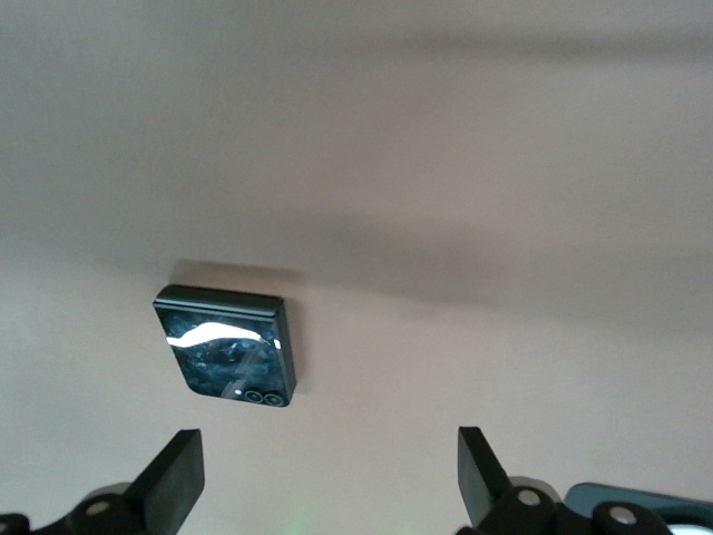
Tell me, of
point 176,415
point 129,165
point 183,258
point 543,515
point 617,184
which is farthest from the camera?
point 176,415

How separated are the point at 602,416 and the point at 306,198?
0.700 ft

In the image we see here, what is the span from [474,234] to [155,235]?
0.163 meters

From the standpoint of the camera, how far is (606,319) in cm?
21.0

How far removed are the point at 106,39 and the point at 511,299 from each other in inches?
8.22

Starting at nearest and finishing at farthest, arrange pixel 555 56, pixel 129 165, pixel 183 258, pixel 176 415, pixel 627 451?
pixel 555 56
pixel 129 165
pixel 183 258
pixel 627 451
pixel 176 415

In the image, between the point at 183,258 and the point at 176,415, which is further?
the point at 176,415

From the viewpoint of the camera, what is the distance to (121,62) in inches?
6.83

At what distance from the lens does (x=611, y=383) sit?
0.775ft

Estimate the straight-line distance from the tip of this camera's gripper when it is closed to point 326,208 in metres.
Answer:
0.098

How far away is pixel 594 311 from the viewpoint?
0.685 ft

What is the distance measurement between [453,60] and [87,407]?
1.243 ft

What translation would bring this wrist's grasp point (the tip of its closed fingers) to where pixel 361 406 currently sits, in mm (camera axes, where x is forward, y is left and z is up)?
(124, -11, -27)

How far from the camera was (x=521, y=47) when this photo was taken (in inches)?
5.77

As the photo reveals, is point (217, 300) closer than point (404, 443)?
Yes

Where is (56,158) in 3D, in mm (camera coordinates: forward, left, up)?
(208, 148, 55)

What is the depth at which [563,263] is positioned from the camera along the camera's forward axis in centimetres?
19.6

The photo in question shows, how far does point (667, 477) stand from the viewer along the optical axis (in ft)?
0.913

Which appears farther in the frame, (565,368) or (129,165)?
(565,368)

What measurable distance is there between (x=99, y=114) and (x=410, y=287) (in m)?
0.163

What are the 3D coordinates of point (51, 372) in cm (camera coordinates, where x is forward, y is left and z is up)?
(33.1, 23.9, -7.8)

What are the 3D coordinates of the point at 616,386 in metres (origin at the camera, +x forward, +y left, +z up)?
(0.237, -0.142, -0.063)

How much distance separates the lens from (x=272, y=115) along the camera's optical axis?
17.6 centimetres

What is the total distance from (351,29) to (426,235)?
0.090 meters

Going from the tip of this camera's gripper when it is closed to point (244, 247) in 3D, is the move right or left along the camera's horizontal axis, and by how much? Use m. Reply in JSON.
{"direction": "left", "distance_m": 0.049}

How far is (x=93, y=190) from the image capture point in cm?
21.6

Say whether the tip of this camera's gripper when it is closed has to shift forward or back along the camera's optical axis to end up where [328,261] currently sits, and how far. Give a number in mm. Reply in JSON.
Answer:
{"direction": "forward", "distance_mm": 54}
